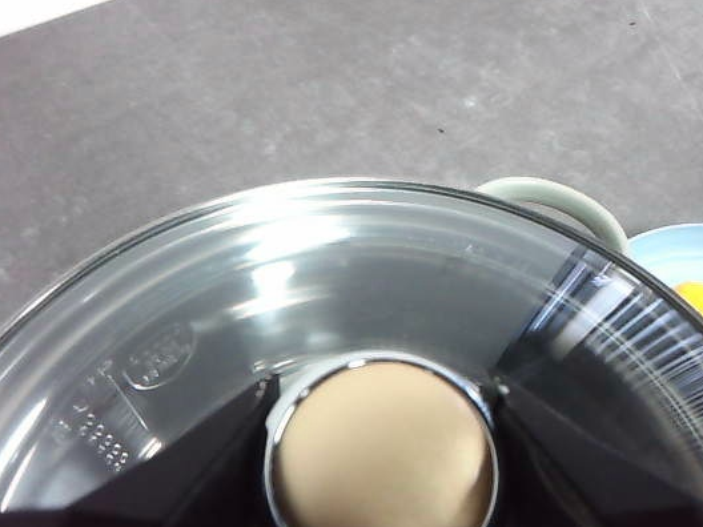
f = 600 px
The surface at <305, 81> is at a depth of 47 centimeters.
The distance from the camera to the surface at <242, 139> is 43 centimeters.
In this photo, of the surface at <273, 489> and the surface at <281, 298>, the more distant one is the surface at <281, 298>.
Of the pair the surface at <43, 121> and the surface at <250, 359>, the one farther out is the surface at <43, 121>.
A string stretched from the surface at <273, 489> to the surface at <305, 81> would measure 41 centimeters.
